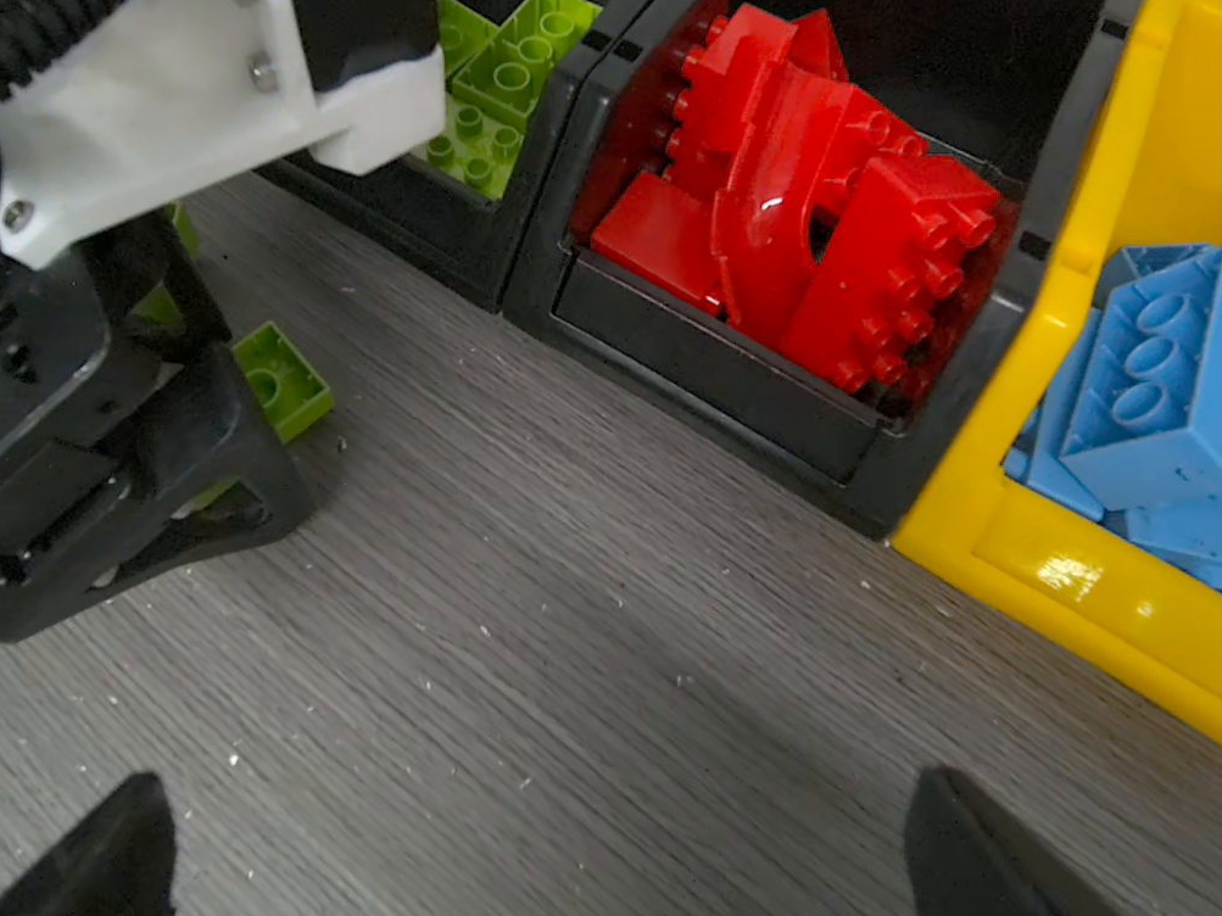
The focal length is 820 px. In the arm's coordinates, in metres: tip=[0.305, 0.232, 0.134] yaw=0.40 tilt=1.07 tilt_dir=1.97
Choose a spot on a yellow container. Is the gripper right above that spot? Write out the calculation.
Yellow container: pixel (1206, 643)
Going straight down, the gripper lands at: (565, 883)
Error right in the picture ≈ 0.141 m
Error up in the picture ≈ 0.041 m
Picture right, in the arm's axes = (cos(yaw), sin(yaw)) = (cos(0.40), sin(0.40)) = (0.921, 0.389)
Picture up, in the arm's axes = (-sin(yaw), cos(yaw)) = (-0.389, 0.921)
Move = error right · picture right + error up · picture up = 0.141 · (0.921, 0.389) + 0.041 · (-0.389, 0.921) = (0.114, 0.093) m
Goal = tip + move = (0.305, 0.232) + (0.114, 0.093) = (0.419, 0.325) m
Distance to move = √(0.114² + 0.093²) = 0.147 m
Lined up (within 0.02 m)? 0.147 ≥ 0.02, so no
